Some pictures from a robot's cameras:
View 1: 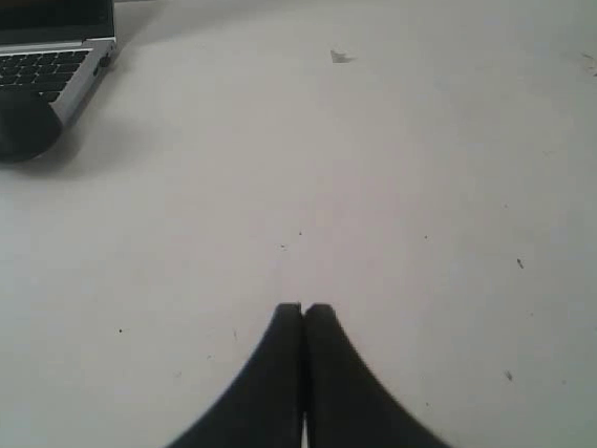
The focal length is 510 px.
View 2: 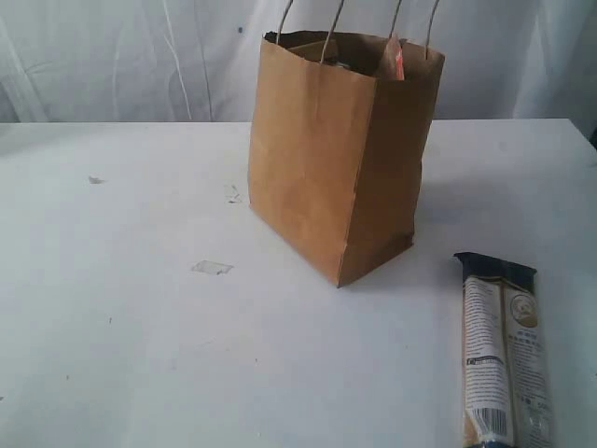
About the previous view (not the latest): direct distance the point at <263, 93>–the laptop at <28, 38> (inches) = 10.2
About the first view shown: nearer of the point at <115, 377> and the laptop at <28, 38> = point at <115, 377>
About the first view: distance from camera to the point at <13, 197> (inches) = 14.7
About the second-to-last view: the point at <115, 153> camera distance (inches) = 16.1
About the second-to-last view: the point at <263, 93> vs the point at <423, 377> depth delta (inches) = 8.8
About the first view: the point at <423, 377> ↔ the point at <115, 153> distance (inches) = 11.4
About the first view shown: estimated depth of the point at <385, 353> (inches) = 10.2
